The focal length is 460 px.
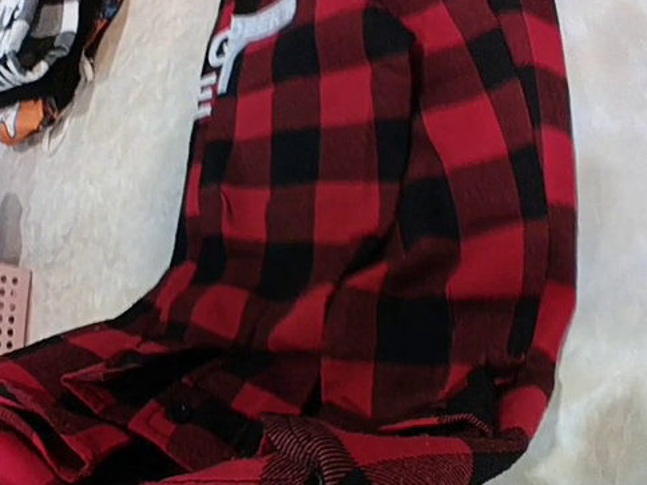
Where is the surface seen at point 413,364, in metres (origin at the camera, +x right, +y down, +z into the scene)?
(0.047, 0.063, 0.228)

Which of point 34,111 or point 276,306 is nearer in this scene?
point 276,306

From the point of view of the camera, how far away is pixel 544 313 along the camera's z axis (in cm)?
19.5

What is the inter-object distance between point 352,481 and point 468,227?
0.167m

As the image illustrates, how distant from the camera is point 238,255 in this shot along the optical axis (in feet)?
0.965

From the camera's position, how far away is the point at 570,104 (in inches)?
8.68

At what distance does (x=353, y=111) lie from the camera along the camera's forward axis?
0.262m

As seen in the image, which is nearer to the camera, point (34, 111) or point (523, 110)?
point (523, 110)

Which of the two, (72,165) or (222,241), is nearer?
(222,241)

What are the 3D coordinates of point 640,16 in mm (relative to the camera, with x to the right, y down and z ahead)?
(189, -138, 205)

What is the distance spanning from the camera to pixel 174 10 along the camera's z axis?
0.417 m

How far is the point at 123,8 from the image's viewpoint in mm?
476

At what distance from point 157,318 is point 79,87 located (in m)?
0.347

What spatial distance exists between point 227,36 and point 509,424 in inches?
13.42

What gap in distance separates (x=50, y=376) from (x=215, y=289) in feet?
0.408

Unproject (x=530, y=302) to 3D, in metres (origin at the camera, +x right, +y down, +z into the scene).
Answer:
(0.098, 0.028, 0.200)

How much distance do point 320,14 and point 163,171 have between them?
18.5cm

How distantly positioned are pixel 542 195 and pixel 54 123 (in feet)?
1.750

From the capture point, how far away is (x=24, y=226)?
0.490 meters

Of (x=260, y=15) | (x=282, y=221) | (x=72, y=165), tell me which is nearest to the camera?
(x=282, y=221)

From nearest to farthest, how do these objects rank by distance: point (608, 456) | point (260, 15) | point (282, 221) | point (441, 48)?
point (608, 456) < point (441, 48) < point (282, 221) < point (260, 15)

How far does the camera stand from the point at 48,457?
0.158 meters

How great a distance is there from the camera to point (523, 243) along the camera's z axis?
0.202m
